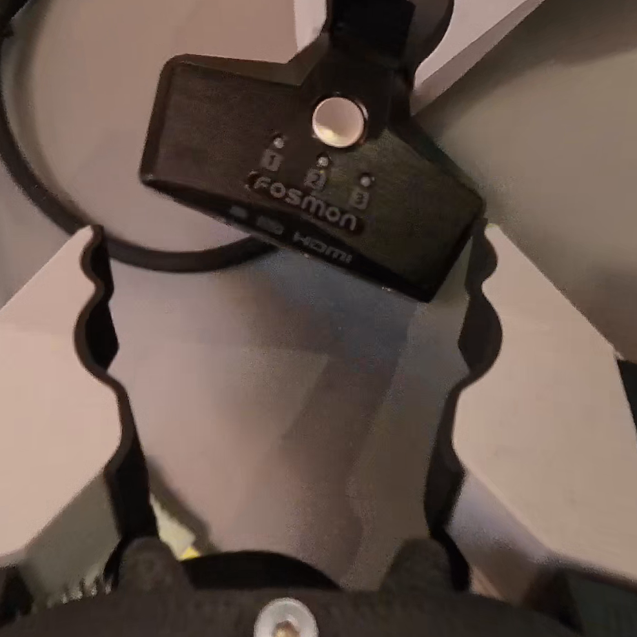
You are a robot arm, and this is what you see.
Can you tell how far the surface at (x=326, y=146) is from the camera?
about 5.4 inches
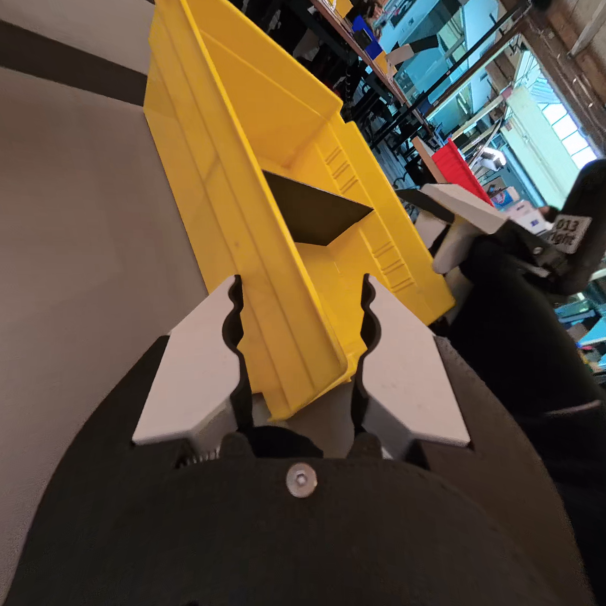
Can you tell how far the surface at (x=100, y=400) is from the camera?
about 5.0 inches
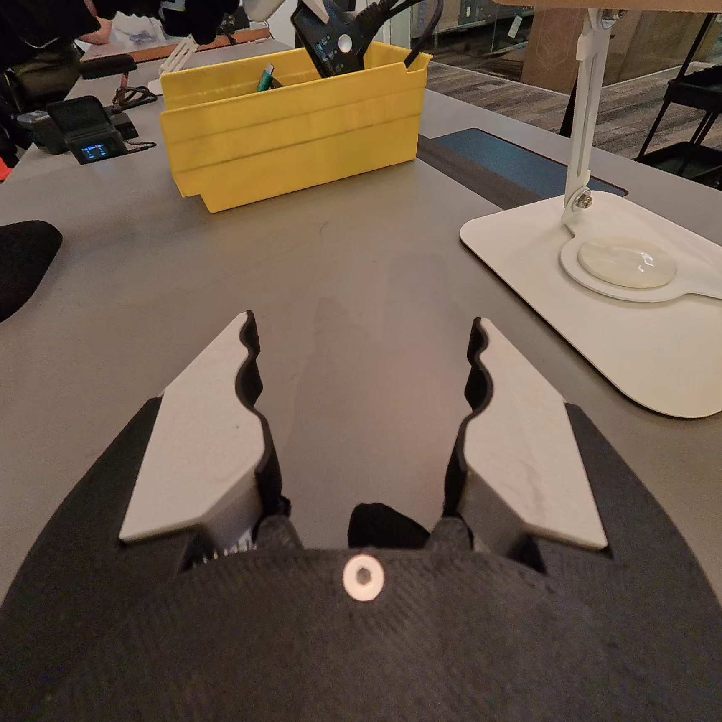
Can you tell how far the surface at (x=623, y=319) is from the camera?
about 8.7 inches
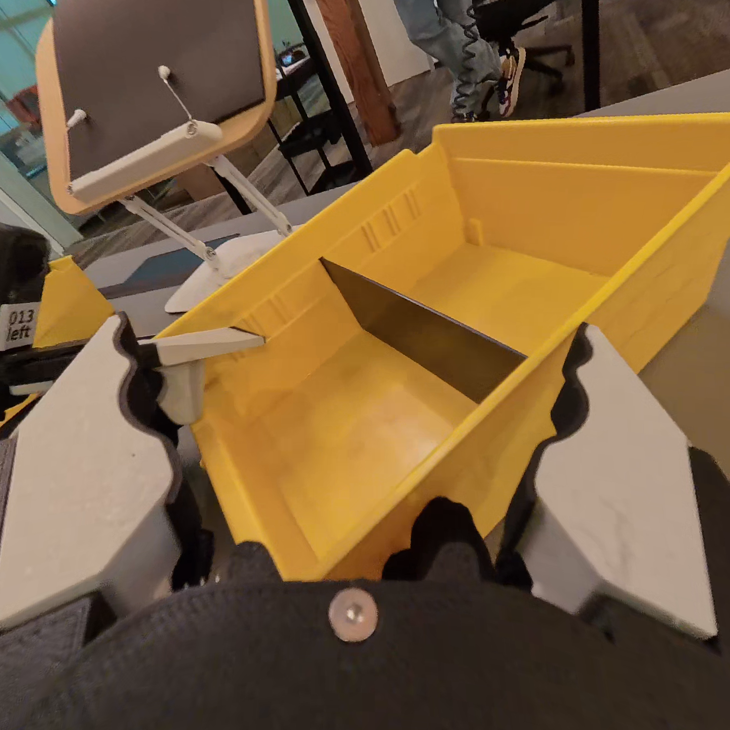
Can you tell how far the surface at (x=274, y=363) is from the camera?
about 12.3 inches
